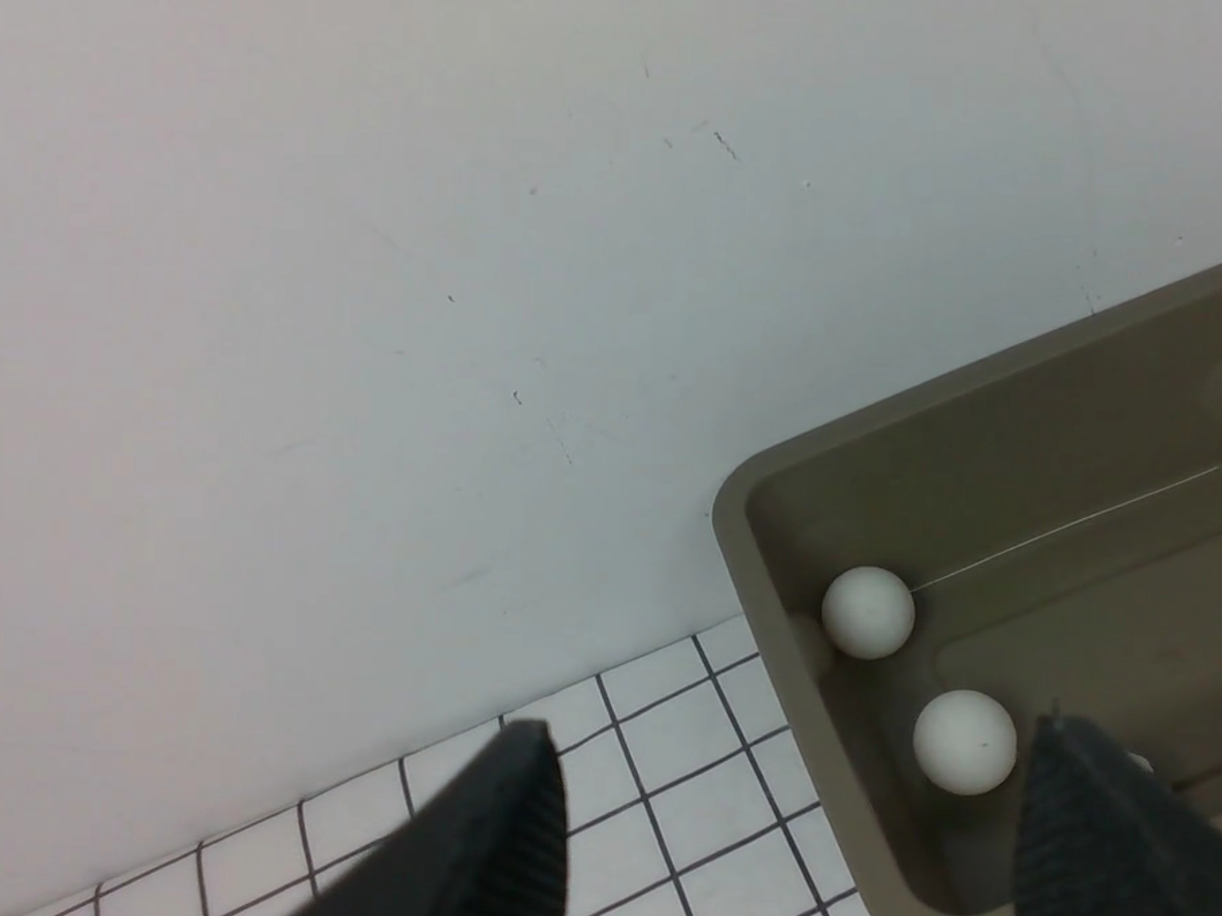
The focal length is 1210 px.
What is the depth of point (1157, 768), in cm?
46.7
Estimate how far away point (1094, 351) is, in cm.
49.3
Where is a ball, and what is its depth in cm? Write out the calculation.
Pixel: (966, 733)
Endpoints: (965, 690), (965, 795)
Size in the image = 795 - 690 = 105 px
Real size ≈ 3.9 cm
Depth = focal length × real size / size in the image = 1210 × 3.9 / 105 = 44.9 cm
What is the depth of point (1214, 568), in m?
0.519
